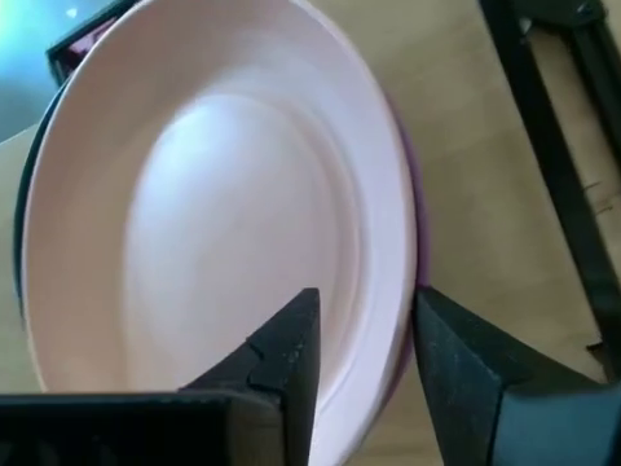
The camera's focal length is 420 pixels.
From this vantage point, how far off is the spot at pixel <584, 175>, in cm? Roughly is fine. About 29 cm from the camera.
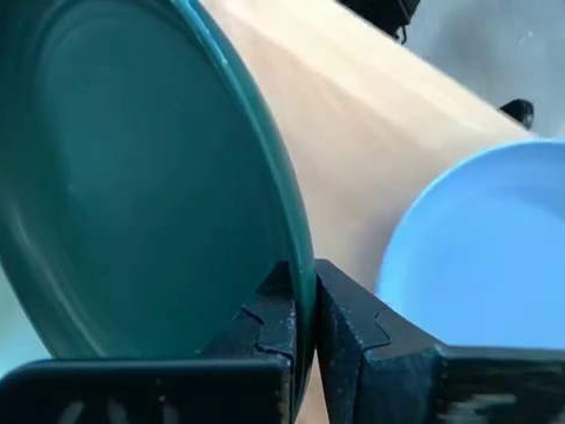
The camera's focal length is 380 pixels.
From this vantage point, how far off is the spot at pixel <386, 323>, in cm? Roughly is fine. About 7 cm from the camera.
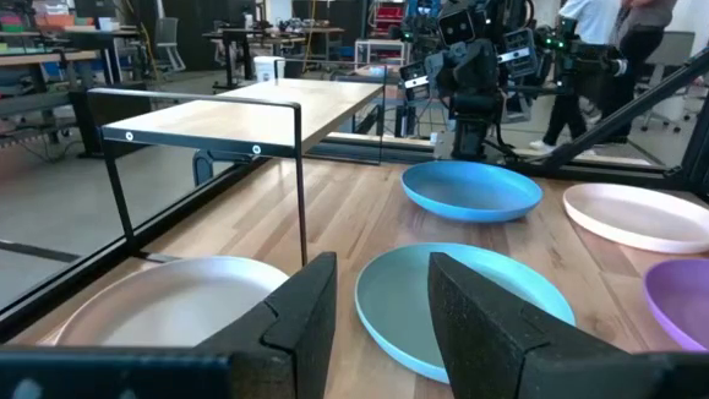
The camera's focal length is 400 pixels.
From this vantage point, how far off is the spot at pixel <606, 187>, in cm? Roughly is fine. About 62 cm from the camera.
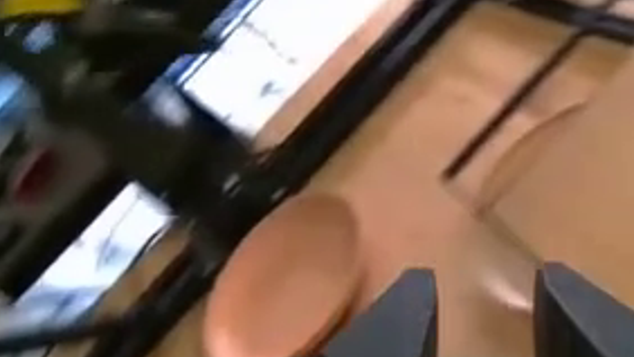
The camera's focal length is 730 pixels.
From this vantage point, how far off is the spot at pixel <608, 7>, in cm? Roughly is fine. About 62 cm from the camera.
